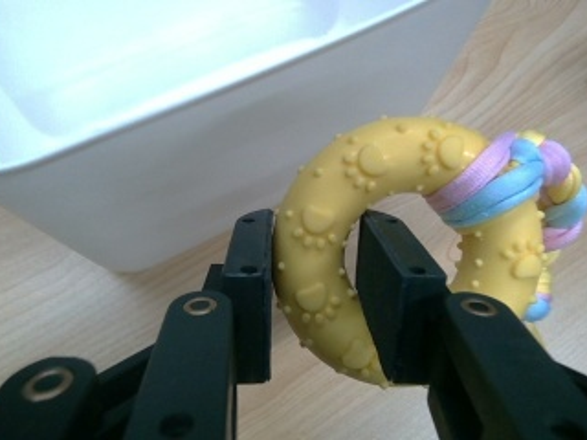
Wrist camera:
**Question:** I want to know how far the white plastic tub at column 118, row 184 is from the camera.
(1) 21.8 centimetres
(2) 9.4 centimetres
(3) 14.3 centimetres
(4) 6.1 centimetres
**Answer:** 3

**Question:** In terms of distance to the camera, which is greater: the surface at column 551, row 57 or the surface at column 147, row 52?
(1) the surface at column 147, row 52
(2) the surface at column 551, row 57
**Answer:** 2

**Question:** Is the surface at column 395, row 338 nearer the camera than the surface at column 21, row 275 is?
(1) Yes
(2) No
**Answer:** 1

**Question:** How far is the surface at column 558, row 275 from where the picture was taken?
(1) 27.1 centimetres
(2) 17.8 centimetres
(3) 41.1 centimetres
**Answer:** 1

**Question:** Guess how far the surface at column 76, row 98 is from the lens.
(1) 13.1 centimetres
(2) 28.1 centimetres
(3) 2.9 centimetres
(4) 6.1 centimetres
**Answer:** 2

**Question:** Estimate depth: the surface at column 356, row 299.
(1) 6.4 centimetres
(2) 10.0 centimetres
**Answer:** 2

